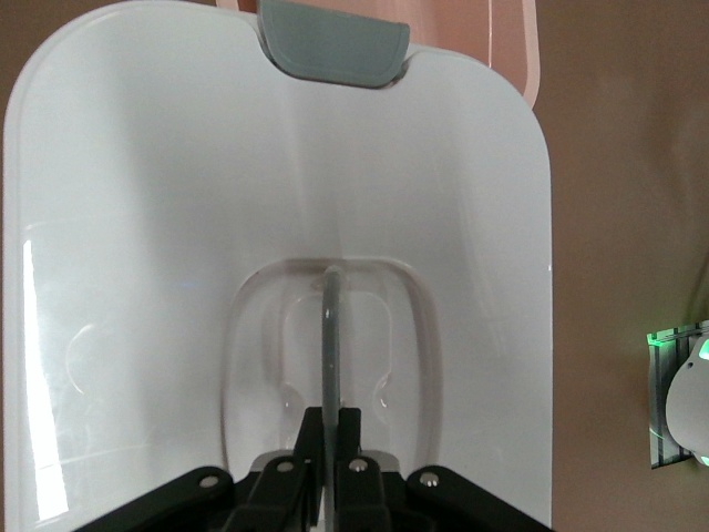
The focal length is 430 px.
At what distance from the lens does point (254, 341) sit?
179mm

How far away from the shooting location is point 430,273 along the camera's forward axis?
197mm

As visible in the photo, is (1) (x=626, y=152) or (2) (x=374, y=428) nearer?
(2) (x=374, y=428)

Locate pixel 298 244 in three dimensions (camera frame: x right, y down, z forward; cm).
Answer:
(-2.5, -1.1, 18.2)

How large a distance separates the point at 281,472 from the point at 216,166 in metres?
0.117

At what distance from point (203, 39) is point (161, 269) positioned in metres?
0.090

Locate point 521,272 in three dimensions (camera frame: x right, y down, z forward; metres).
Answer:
(0.076, 0.001, 0.199)

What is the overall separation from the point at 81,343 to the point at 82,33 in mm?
109

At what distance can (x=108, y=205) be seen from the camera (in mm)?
157

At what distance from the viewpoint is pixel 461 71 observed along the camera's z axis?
0.192m

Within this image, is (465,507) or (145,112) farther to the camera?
(145,112)

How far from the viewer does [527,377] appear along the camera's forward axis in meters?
0.201

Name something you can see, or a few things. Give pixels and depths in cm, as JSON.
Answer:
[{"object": "lid", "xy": [143, 223], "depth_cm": 16.3}]

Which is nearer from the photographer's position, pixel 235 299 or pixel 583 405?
pixel 235 299

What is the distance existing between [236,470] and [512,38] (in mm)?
350

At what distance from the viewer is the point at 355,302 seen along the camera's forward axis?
0.192 metres

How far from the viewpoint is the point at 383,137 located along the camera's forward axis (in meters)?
0.188

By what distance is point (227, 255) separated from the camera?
0.175 m
